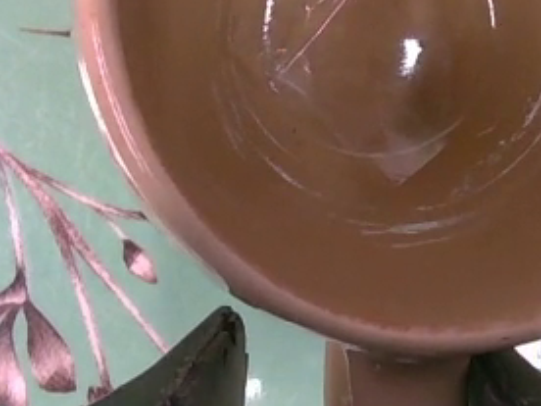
**Question:** The point at x=253, y=334 is how far from the camera? (in cm)
**Answer:** Looks like 18.8 centimetres.

**Question:** please estimate depth for the point at x=98, y=173
(in cm)
**Answer:** Estimated at 18.2 centimetres.

**Question:** Please report the distance between the lens and the point at x=502, y=242. (in cm)
**Answer:** Looks like 10.8 centimetres.

